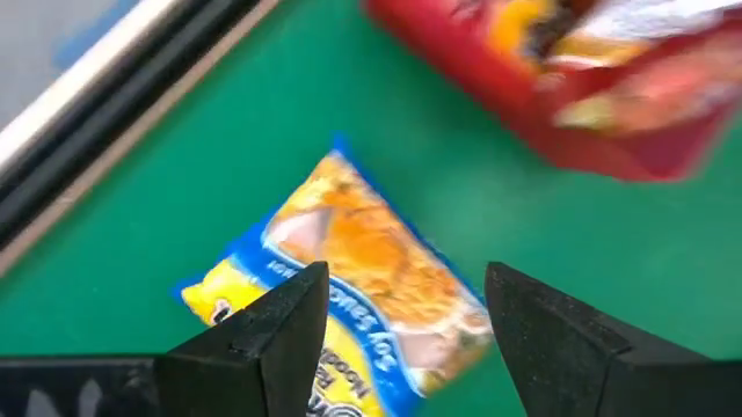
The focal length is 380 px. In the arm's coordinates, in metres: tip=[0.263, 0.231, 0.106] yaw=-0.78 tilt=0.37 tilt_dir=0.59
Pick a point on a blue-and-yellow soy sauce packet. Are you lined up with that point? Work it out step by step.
Blue-and-yellow soy sauce packet: pixel (349, 278)
Going straight down, the gripper lands at: (384, 253)
Gap right in the image: about -0.017 m
Gap up in the image: about -0.011 m
Image right, in the arm's axes = (cos(yaw), sin(yaw)) = (cos(-0.78), sin(-0.78)) = (0.711, -0.703)
Image up, in the arm's axes = (-sin(yaw), cos(yaw)) = (0.703, 0.711)
Move = gap right * image right + gap up * image up = -0.017 * (0.711, -0.703) + (-0.011) * (0.703, 0.711) = (-0.020, 0.004) m
New position = tip + move = (0.263, 0.231) + (-0.020, 0.004) = (0.243, 0.235) m
Length of the move = sqrt((-0.020)^2 + 0.004^2) = 0.02040 m
Lined up (within 0.02 m)? 0.02040 >= 0.02, so no
